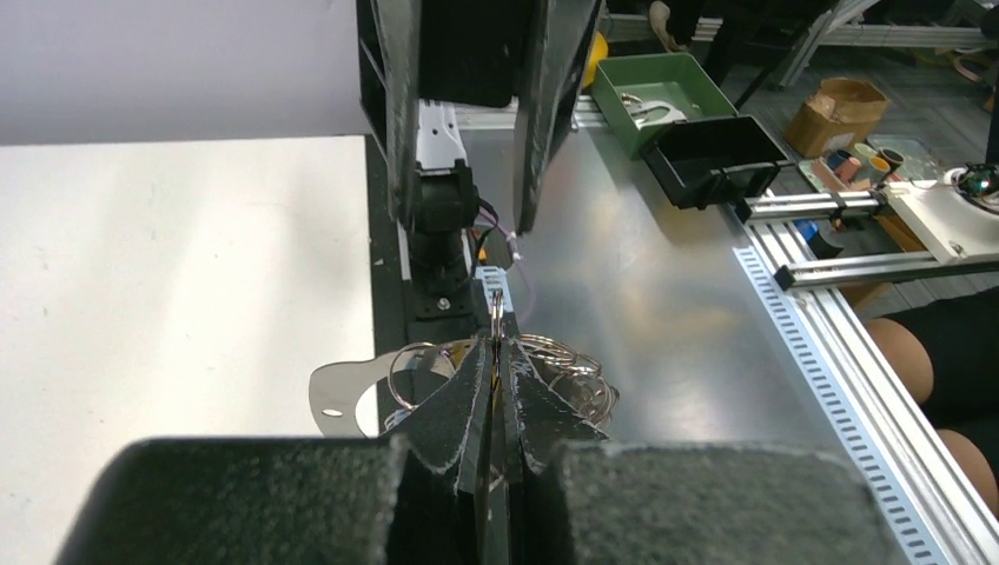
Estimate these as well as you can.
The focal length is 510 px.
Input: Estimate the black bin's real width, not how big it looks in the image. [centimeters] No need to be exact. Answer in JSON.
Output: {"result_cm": 18}
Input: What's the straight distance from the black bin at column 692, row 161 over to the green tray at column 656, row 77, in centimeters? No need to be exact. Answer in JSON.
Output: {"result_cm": 22}
